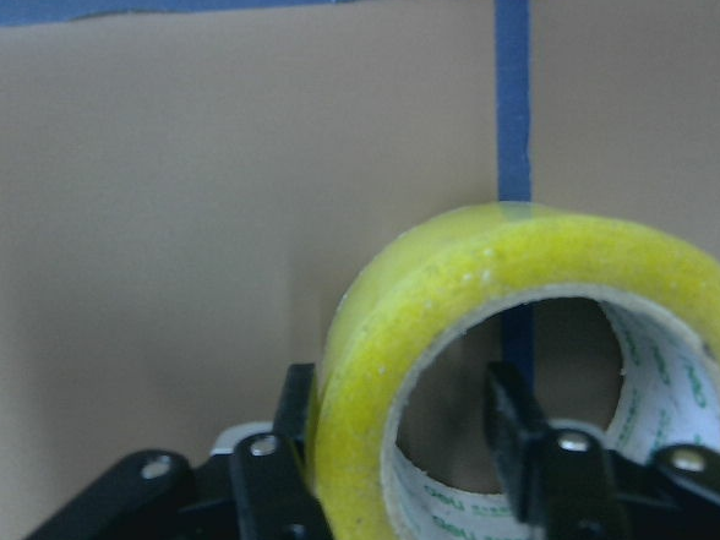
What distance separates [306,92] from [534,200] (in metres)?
0.073

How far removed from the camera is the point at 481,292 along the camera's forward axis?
0.121 meters

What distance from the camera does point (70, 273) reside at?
16.7 cm

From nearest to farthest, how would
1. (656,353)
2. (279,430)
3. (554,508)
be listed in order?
(554,508) → (279,430) → (656,353)

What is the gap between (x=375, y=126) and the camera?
16.2cm

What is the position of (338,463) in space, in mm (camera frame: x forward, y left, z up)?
(126, 5, -42)

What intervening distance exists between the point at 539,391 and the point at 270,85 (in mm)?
122

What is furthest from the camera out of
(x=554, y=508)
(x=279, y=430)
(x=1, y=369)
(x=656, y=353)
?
(x=1, y=369)

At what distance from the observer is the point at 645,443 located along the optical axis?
16.1cm

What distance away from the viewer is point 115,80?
0.158m

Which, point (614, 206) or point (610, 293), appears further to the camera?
point (614, 206)

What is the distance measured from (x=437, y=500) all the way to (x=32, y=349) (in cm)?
12.8

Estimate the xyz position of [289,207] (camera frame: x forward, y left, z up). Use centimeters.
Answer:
(16.6, 2.0, 1.8)

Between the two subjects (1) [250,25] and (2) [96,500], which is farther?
(1) [250,25]

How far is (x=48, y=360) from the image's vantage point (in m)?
0.171

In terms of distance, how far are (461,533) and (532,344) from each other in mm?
58

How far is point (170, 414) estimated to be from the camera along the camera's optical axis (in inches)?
6.92

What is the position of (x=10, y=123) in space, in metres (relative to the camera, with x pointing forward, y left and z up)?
(0.159, 0.098, 0.041)

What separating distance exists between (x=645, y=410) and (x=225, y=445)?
118 millimetres

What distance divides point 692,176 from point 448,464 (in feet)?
0.375

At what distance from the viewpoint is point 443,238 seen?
13.9 centimetres

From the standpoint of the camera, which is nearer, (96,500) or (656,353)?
(96,500)

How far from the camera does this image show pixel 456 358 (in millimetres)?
175
